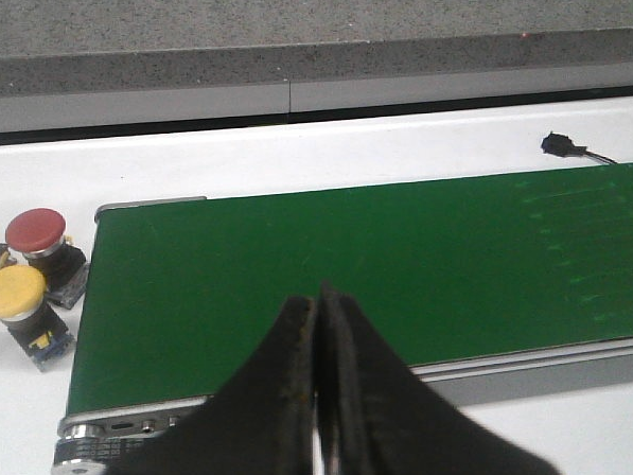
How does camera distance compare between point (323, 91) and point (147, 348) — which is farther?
point (323, 91)

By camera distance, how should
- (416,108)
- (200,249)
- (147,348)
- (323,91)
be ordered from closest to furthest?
(147,348)
(200,249)
(323,91)
(416,108)

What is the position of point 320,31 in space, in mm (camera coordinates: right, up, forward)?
(4, 201, 499)

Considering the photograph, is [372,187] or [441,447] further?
[372,187]

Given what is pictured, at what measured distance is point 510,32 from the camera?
0.508 metres

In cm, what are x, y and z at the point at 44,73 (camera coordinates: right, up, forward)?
(-24.6, 14.8, 46.7)

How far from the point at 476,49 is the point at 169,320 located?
1.303ft

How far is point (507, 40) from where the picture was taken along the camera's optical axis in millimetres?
513

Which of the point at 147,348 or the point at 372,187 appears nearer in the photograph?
the point at 147,348

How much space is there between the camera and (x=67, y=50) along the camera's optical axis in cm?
46.1

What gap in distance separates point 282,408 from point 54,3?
1.877 feet

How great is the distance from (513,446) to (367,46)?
47.9 centimetres

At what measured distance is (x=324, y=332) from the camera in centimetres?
11.3

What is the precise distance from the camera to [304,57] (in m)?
0.494

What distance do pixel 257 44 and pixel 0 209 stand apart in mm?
275

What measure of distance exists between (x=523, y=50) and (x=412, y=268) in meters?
0.310

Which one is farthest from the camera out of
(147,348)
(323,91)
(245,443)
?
(323,91)

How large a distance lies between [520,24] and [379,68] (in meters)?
0.149

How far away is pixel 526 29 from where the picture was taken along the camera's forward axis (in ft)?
1.679

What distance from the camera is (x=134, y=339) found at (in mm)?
315

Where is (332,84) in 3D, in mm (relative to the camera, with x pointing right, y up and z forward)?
(16, 159, 531)

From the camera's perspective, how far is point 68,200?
47.5cm

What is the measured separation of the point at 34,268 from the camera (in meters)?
0.338
